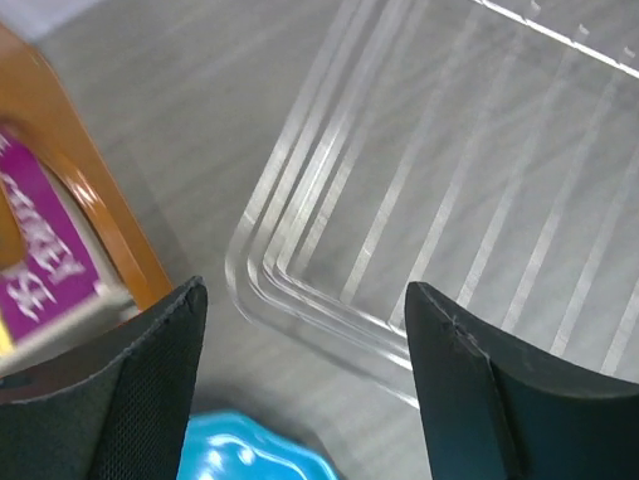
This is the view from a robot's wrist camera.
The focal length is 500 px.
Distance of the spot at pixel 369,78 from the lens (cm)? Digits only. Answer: 30.4
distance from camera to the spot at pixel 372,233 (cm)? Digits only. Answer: 30.0
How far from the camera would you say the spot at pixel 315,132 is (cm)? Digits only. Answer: 30.2
